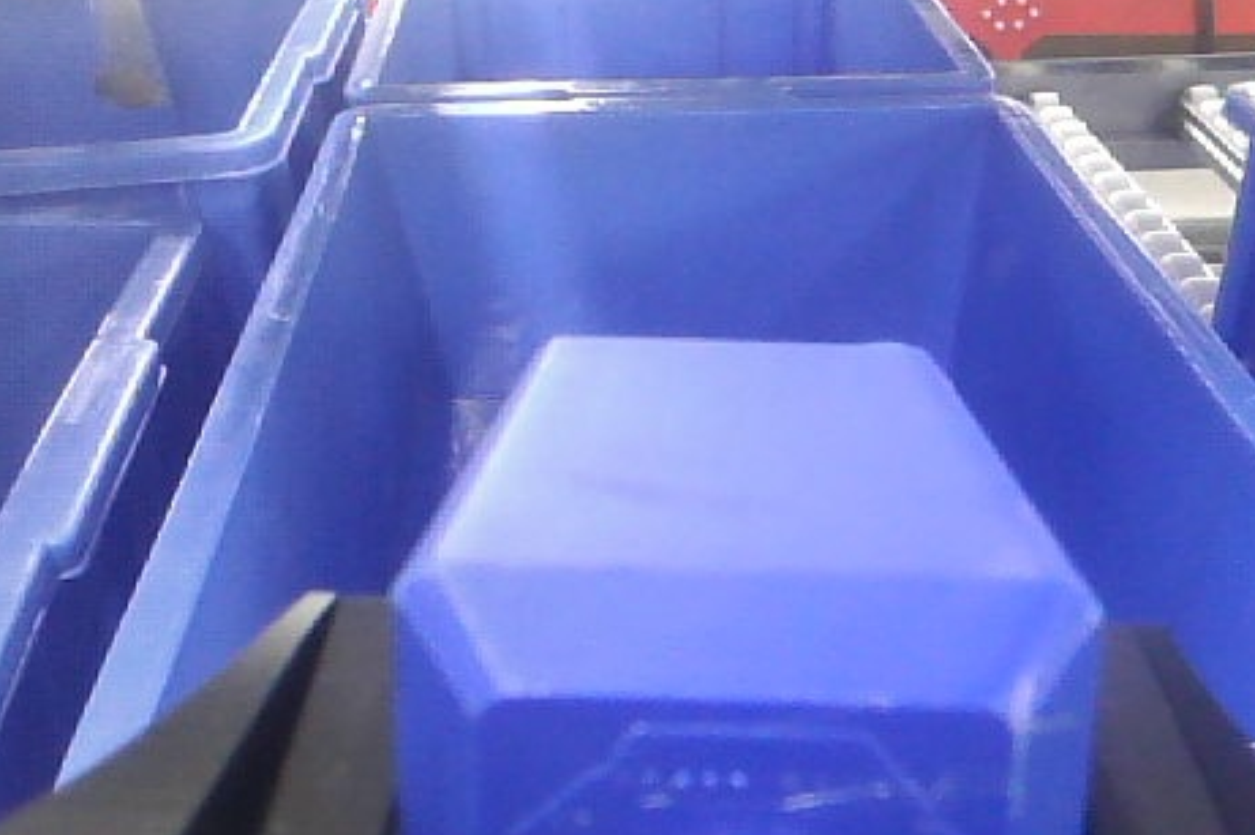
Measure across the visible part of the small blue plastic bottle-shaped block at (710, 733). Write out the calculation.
Actual span: about 4.1 cm
Opposite edges: (401, 733), (1090, 733)
Span in pixels = 1090 - 401 = 689 px
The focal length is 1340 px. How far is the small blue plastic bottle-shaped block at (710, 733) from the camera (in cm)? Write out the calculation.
Depth = focal length * actual span / span in pixels = 1340 * 4.1 / 689 = 8.0 cm
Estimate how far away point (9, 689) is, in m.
0.359
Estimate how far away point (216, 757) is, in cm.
8.7
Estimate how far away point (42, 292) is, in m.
0.582
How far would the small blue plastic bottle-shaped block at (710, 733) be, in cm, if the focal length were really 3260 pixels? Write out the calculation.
Depth = focal length * actual span / span in pixels = 3260 * 4.1 / 689 = 19.4 cm
